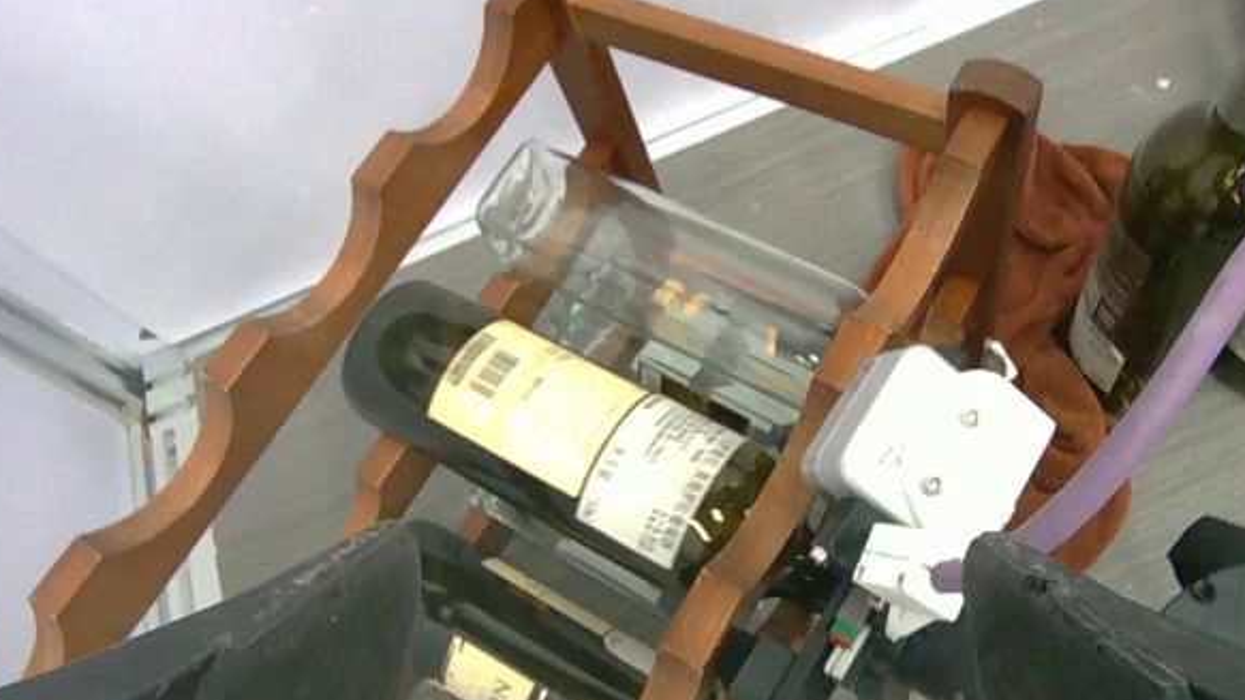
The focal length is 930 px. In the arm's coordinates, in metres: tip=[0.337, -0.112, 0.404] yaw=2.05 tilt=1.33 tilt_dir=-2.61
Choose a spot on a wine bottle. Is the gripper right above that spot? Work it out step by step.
Wine bottle: at (587, 448)
Going straight down, the gripper lands at: (776, 684)
Offset right in the image: about -0.081 m
Offset up in the image: about 0.110 m
Image right, in the arm's axes = (cos(yaw), sin(yaw)) = (cos(2.05), sin(2.05)) = (-0.461, 0.887)
Image up, in the arm's axes = (-sin(yaw), cos(yaw)) = (-0.887, -0.461)
Move = offset right * image right + offset up * image up = -0.081 * (-0.461, 0.887) + 0.110 * (-0.887, -0.461) = (-0.060, -0.123) m
New position = tip + move = (0.337, -0.112) + (-0.060, -0.123) = (0.277, -0.235) m
Length of the move = sqrt((-0.060)^2 + (-0.123)^2) = 0.137 m
Lined up (within 0.02 m)? 0.137 >= 0.02, so no
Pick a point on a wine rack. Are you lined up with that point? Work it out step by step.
Wine rack: at (561, 20)
Going straight down, the gripper lands at: (776, 684)
Offset right in the image: about -0.086 m
Offset up in the image: about 0.290 m
Image right, in the arm's axes = (cos(yaw), sin(yaw)) = (cos(2.05), sin(2.05)) = (-0.461, 0.887)
Image up, in the arm's axes = (-sin(yaw), cos(yaw)) = (-0.887, -0.461)
Move = offset right * image right + offset up * image up = -0.086 * (-0.461, 0.887) + 0.290 * (-0.887, -0.461) = (-0.218, -0.210) m
New position = tip + move = (0.337, -0.112) + (-0.218, -0.210) = (0.119, -0.322) m
Length of the move = sqrt((-0.218)^2 + (-0.210)^2) = 0.303 m
Lined up (within 0.02 m)? 0.303 >= 0.02, so no
